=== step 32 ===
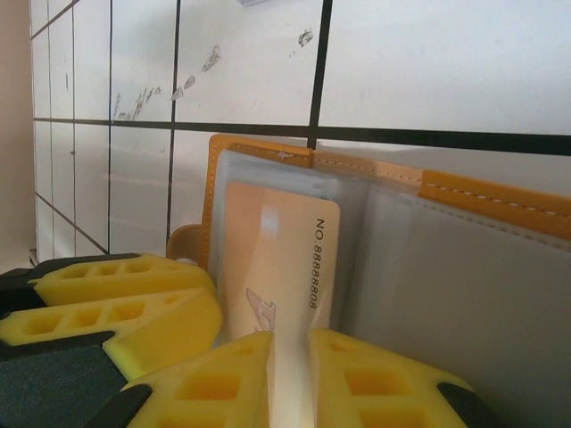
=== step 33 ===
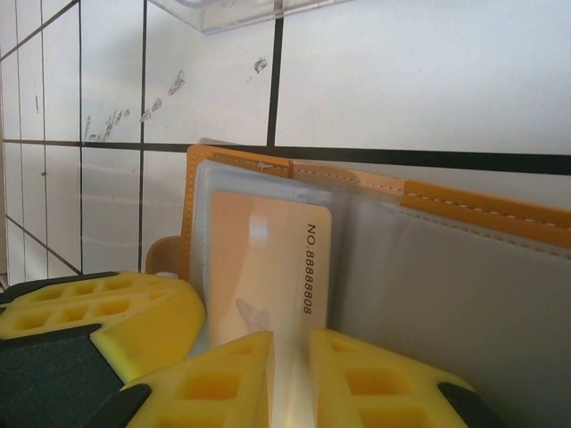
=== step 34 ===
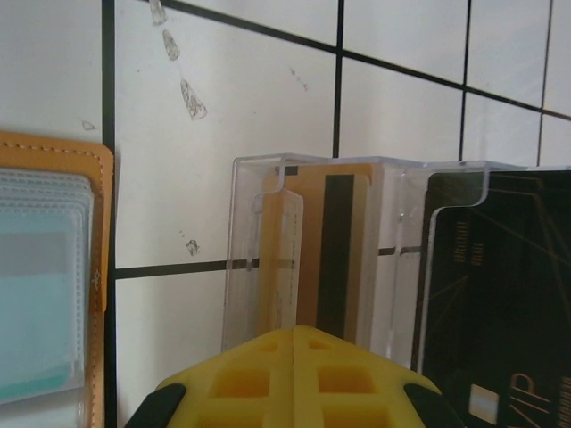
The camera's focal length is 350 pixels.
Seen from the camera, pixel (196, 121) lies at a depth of 14 cm.
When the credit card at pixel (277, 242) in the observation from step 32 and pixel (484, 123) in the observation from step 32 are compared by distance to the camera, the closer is pixel (484, 123) in the observation from step 32.
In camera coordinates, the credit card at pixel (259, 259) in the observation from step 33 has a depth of 11 cm.
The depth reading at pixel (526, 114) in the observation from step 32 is 7 cm.
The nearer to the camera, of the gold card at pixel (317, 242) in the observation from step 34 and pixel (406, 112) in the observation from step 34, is the gold card at pixel (317, 242) in the observation from step 34.
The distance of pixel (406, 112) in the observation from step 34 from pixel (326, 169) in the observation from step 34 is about 10 cm.
